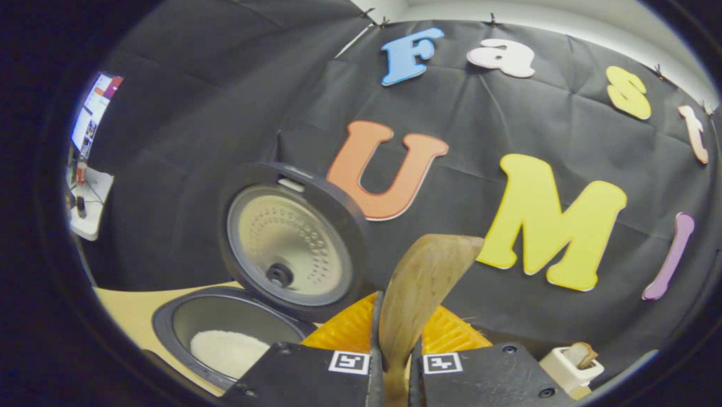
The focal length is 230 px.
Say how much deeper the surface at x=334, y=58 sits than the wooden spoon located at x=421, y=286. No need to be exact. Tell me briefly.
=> That's about 0.75 metres.
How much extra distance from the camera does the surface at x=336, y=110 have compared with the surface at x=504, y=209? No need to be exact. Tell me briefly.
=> The surface at x=336, y=110 is farther by 0.25 metres.
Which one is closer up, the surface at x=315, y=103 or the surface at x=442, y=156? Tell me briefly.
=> I'd say the surface at x=442, y=156.
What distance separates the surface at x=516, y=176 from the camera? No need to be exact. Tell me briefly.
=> Roughly 0.43 metres from the viewpoint.
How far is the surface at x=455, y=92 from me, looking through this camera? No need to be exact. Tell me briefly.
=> 0.54 metres or so.
